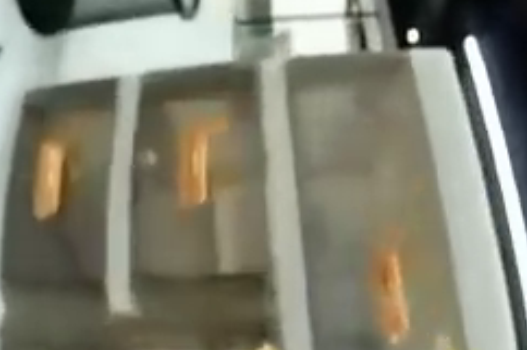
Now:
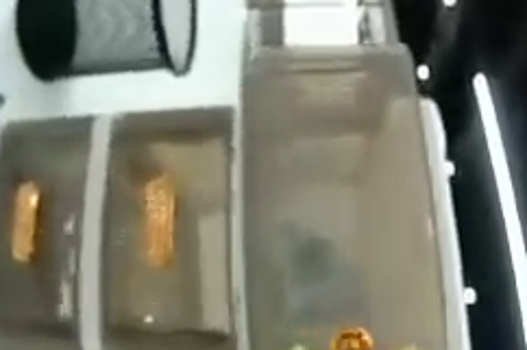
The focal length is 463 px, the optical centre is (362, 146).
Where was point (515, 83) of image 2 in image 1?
[506, 45]
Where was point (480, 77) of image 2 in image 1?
[471, 39]
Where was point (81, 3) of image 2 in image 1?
out of view
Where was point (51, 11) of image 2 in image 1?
out of view
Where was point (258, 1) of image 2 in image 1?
out of view
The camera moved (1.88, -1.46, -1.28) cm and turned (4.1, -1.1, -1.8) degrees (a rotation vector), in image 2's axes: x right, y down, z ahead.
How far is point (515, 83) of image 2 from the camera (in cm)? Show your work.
Match in image 1: (506, 45)
Lens distortion: too large to triangulate
Estimated depth ≈ 350.5 cm
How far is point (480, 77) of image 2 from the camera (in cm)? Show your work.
Match in image 1: (471, 39)
Lens distortion: small
Without the rotation = (471, 39) rotated by (-4.1, 1.1, 1.8) degrees = (482, 77)
Shift in x = 482 - 480 = 2 px, too small to triangulate
Estimated depth ≈ 403.5 cm
